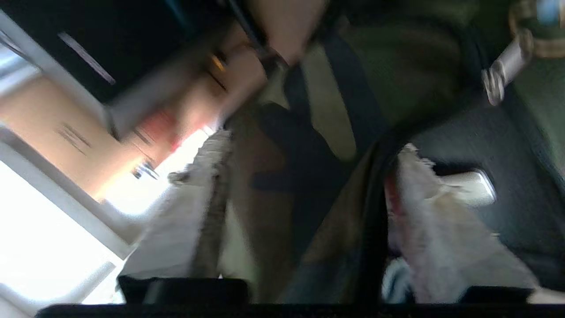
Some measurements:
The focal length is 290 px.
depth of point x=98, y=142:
54.9 cm.
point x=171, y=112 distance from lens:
60.3 cm.
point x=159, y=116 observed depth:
58.5 cm.
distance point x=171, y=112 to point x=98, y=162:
16.9 cm.
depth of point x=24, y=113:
51.7 cm.
